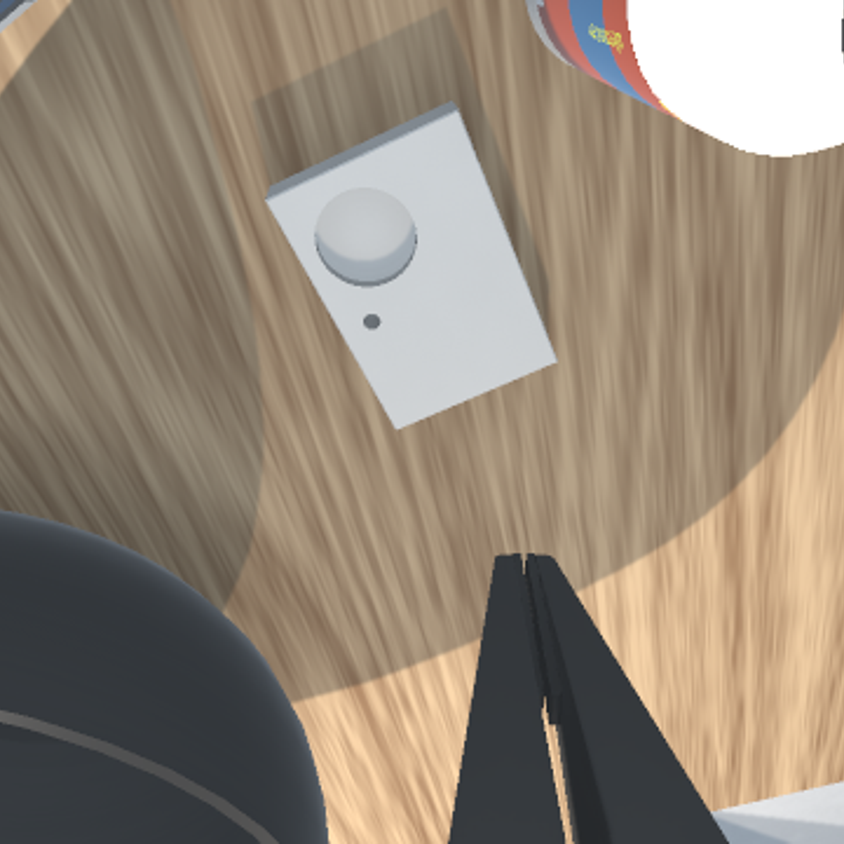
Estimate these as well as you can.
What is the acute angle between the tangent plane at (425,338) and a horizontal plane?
0°.

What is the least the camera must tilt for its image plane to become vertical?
58°.

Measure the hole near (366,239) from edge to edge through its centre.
2.8 centimeters.

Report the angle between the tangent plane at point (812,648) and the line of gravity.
90°.

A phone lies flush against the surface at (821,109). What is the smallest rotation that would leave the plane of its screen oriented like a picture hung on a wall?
20°.

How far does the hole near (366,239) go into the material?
0.4 centimeters.

